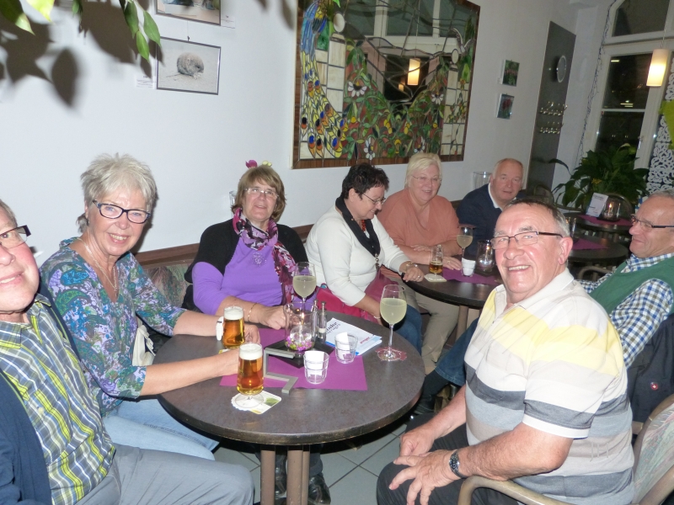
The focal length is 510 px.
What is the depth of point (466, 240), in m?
2.536
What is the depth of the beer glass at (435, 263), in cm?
239.2
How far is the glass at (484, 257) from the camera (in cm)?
256.1
